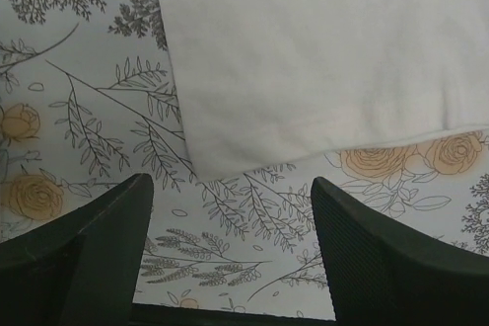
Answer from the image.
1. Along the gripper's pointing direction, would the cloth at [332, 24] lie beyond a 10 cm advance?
No.
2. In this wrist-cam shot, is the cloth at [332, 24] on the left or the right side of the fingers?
Right.
